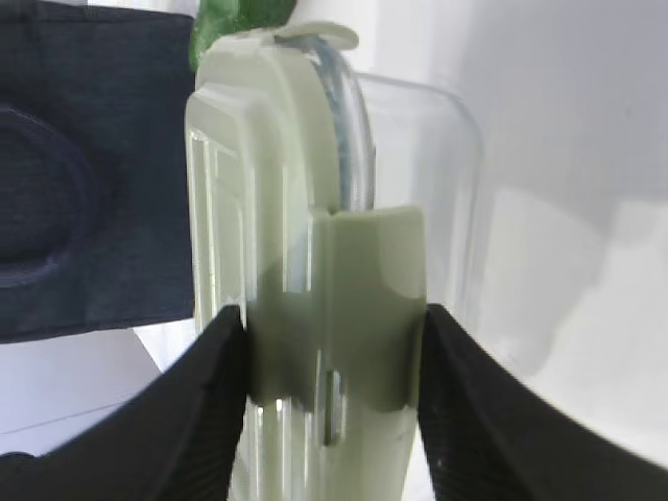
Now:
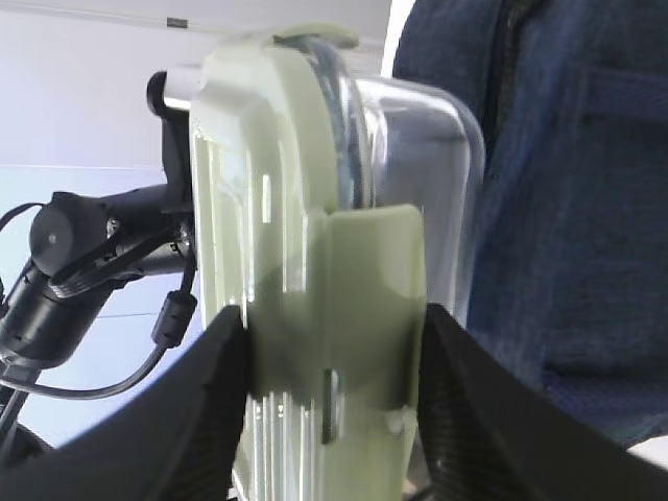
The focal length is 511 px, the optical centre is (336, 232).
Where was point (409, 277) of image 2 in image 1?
moved
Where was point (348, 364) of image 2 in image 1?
moved
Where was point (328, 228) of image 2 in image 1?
moved
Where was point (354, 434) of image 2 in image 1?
moved
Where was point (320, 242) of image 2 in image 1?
moved
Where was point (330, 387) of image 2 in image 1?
moved
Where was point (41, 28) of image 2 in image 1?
out of view
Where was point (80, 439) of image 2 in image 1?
on the gripper
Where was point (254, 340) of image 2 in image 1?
on the gripper
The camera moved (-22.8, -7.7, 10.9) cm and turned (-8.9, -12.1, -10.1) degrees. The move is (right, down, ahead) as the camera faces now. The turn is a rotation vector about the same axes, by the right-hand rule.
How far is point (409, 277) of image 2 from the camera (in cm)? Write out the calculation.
Match in image 1: it moved, so can't triangulate
Depth by eye ≈ 9.5 cm
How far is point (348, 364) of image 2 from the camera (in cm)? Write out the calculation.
Match in image 1: it moved, so can't triangulate
Depth by eye ≈ 9.5 cm
